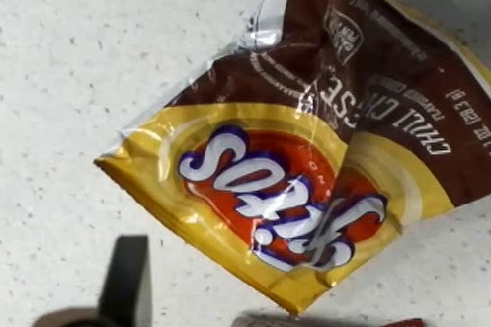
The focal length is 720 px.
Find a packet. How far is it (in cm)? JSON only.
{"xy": [345, 128], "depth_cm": 23.4}
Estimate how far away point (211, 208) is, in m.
0.26
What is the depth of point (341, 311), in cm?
33.5
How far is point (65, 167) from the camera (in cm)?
30.4
